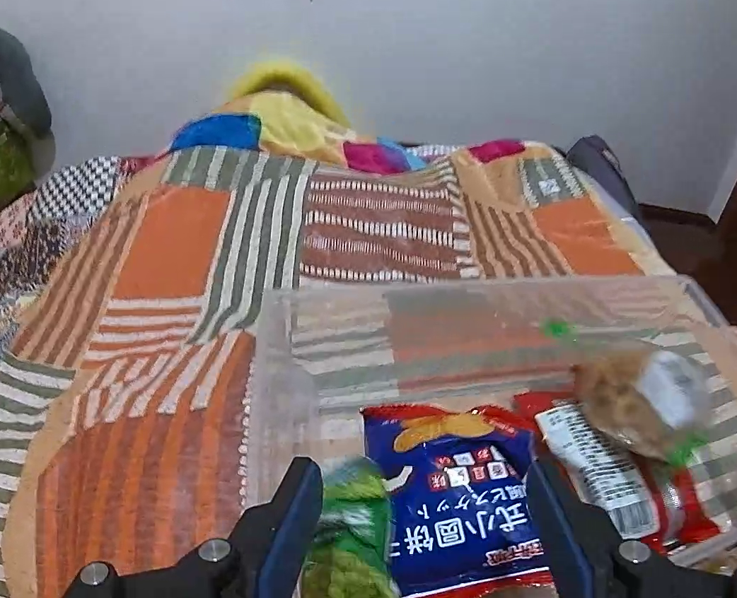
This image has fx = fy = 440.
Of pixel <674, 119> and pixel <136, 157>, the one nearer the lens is pixel <136, 157>.
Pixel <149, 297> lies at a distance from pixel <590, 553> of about four hundred sixty-two millimetres.
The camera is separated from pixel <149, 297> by four hundred twenty-nine millimetres.
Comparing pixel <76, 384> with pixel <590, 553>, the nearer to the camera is pixel <590, 553>.
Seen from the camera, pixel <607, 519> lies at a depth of seventy-three millimetres.
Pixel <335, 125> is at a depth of seven hundred fifty-six millimetres.
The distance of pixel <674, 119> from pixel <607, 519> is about two thousand fifty-six millimetres.
